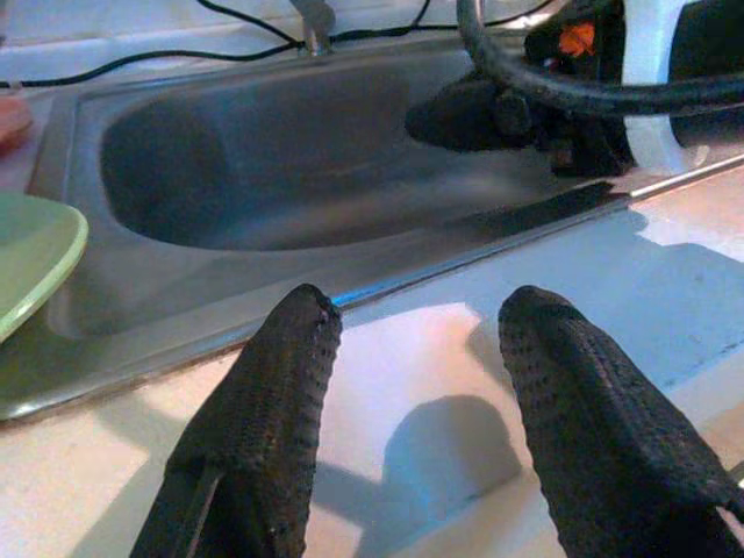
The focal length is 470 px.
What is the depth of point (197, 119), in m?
0.434
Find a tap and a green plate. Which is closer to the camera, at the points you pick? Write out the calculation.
Tap: pixel (319, 16), depth ~ 46.1 cm
Green plate: pixel (42, 231), depth ~ 16.8 cm
Depths: 16.8 < 46.1
Answer: green plate
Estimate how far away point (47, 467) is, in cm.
11.3
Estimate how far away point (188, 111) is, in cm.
42.8
